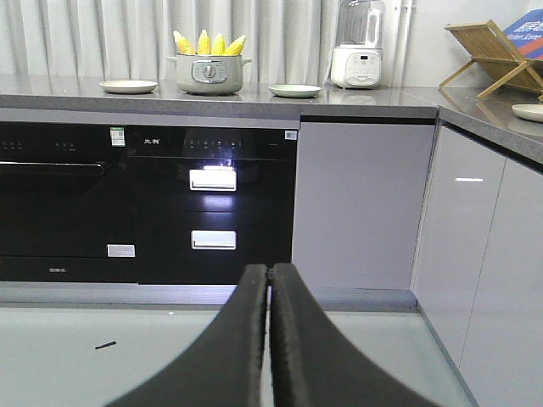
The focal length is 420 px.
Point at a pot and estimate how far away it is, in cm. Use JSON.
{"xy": [208, 75], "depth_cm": 142.7}
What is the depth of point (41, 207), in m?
1.50
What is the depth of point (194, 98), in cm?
141.7
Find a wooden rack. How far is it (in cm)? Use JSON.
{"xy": [495, 52], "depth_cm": 160.2}
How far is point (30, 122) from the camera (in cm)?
140.0
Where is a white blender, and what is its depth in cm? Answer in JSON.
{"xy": [358, 47], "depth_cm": 174.8}
